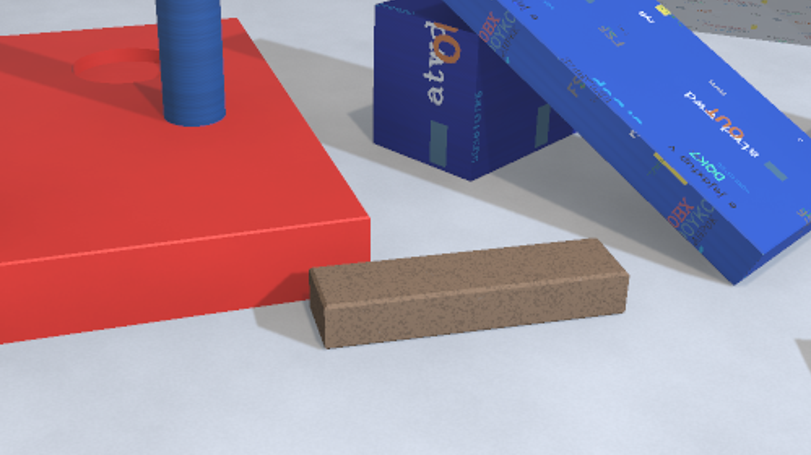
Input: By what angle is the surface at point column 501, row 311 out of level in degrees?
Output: Around 90°
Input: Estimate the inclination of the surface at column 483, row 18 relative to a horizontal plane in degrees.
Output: Around 90°
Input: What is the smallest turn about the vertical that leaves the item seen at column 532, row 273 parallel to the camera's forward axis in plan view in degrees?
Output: Around 74°
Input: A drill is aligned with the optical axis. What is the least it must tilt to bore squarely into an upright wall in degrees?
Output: Around 27°
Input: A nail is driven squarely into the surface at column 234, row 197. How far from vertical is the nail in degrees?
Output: Around 0°
